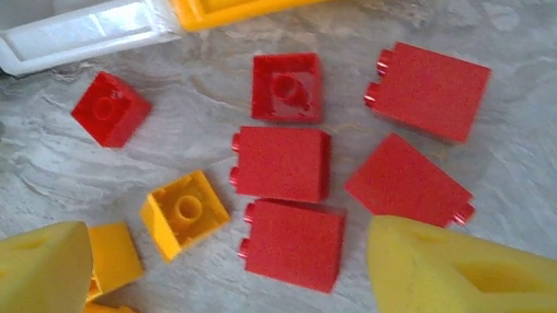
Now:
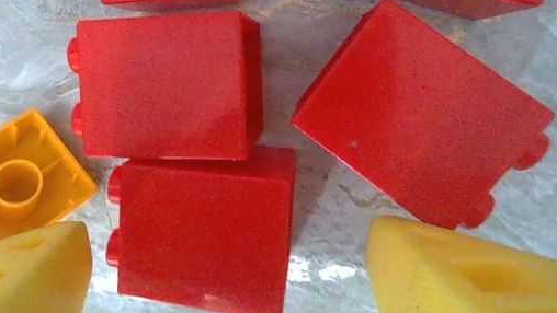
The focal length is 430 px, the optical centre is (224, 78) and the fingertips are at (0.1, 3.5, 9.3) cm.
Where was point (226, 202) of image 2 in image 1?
[305, 225]
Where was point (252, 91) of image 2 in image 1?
[324, 170]
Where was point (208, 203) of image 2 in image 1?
[296, 225]
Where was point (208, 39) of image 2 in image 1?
[303, 142]
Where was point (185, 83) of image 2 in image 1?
[290, 162]
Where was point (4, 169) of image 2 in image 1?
[183, 199]
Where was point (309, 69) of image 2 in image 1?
[357, 163]
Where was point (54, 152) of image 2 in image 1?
[207, 194]
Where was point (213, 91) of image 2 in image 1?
[304, 167]
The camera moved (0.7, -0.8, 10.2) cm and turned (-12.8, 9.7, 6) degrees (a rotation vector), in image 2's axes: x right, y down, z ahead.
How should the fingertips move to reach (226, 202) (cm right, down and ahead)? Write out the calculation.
In image 1: (305, 225)
Lens distortion: small
With the camera's turn undone = (305, 225) rotated by (12.8, -9.7, -6) degrees = (238, 117)
Parallax in y = 117 - 202 = -85 px
Pixels from centre = 117 - 78 = 39 px
Depth = (focal length · move down - pixels from centre · move ahead) / parallax = (430 · (-0.8) - 39 · 10.2) / (-85) = (-344 - 397.8) / (-85) = -741.8 / (-85) = 8.7 cm
Right of the camera = (x - centre x) · depth / focal length = (226 - 224) · 8.7 / 430 = 0.0 cm
Down from the camera = (y - centre y) · depth / focal length = (202 - 78) · 8.7 / 430 = 2.5 cm
From the fingertips = (right, down, depth) - fingertips = (0.0, 2.5, 8.7) - (0.1, 3.5, 9.3) = (-0.1, -1.0, -0.6) cm
Is that point where the fingertips would close? maybe
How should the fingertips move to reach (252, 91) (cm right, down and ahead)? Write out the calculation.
In image 1: (324, 170)
Lens distortion: small, but there's too little parallax to triangulate reliably
Estimated depth ≈ 10.3 cm
Right of the camera = (x - centre x) · depth / focal length = (252 - 224) · 10.3 / 430 = 0.7 cm
Down from the camera = (y - centre y) · depth / focal length = (91 - 78) · 10.3 / 430 = 0.3 cm
From the fingertips = (right, down, depth) - fingertips = (0.7, 0.3, 10.3) - (0.1, 3.5, 9.3) = (0.6, -3.2, 1.0) cm
Is that point where the fingertips would close? no
